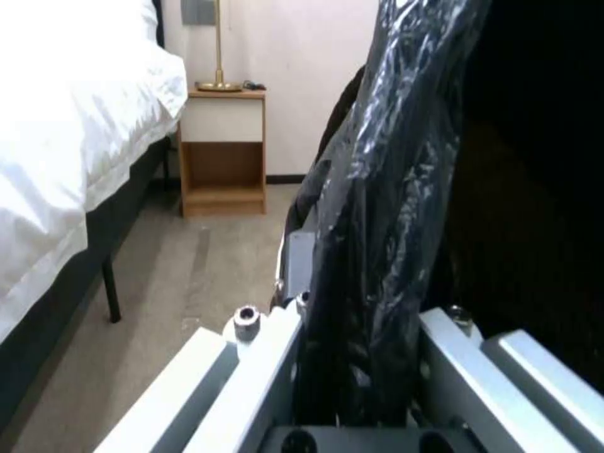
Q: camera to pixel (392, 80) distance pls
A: 0.075 m.
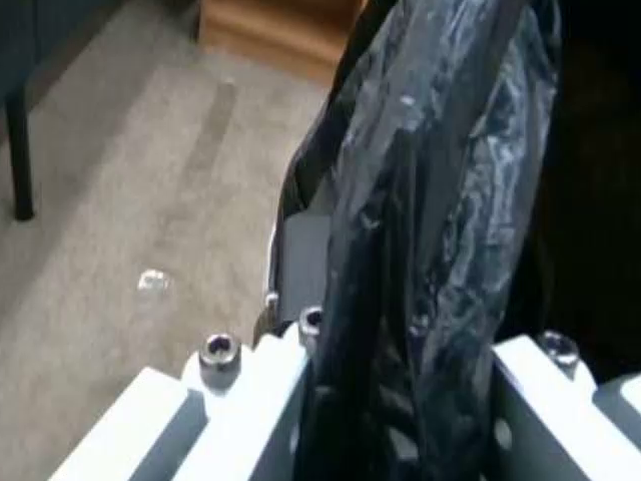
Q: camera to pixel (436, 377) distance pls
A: 0.077 m.
